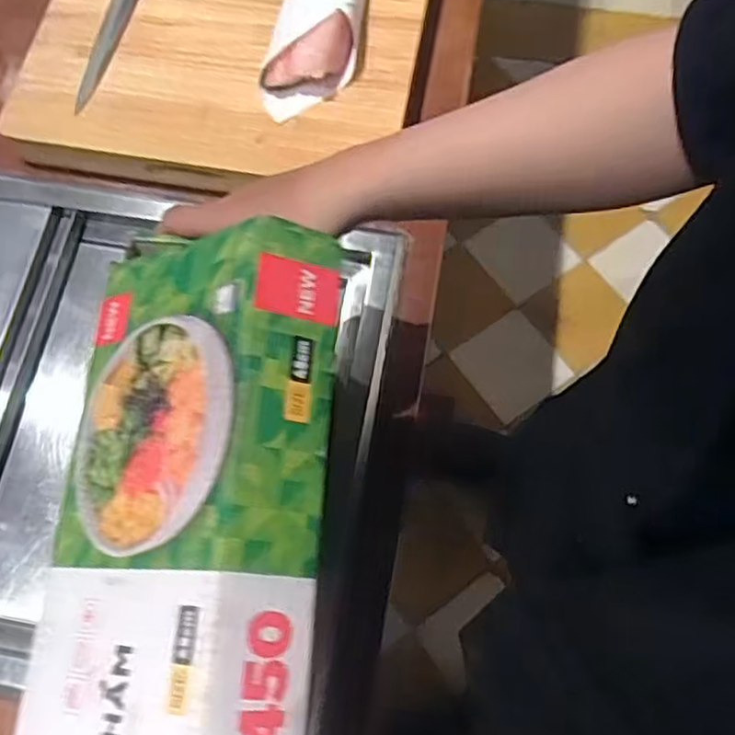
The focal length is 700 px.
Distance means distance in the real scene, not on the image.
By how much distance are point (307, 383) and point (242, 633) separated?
5.18 inches

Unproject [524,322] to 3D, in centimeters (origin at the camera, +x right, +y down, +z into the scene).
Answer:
(34.9, -10.0, 155.3)

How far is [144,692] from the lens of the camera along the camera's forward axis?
0.338 metres

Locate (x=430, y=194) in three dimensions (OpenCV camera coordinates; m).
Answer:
(0.039, -0.108, 0.435)

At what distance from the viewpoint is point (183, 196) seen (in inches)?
27.01

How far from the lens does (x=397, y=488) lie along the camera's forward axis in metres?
1.306

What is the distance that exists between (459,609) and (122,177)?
38.17 inches

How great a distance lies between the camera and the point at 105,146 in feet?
2.111

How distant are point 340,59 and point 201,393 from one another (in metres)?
0.403

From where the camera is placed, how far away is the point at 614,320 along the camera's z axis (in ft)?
5.130

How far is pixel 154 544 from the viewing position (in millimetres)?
366

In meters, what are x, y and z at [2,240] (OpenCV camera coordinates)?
(-0.343, -0.119, 0.653)

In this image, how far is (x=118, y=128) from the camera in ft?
2.126

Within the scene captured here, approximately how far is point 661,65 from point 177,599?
1.262 ft

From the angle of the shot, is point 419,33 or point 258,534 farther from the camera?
point 419,33

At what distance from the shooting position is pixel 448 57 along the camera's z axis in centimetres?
77.5

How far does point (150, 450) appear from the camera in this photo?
391 mm

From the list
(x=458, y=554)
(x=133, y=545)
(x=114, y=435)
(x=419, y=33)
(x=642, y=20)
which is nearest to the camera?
(x=133, y=545)

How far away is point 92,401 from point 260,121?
13.34 inches

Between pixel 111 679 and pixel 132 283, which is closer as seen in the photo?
pixel 111 679

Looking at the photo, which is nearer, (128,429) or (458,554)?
(128,429)

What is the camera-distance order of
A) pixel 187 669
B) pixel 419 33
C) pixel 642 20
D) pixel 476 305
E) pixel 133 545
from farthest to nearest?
1. pixel 642 20
2. pixel 476 305
3. pixel 419 33
4. pixel 133 545
5. pixel 187 669

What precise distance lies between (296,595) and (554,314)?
131.0 centimetres
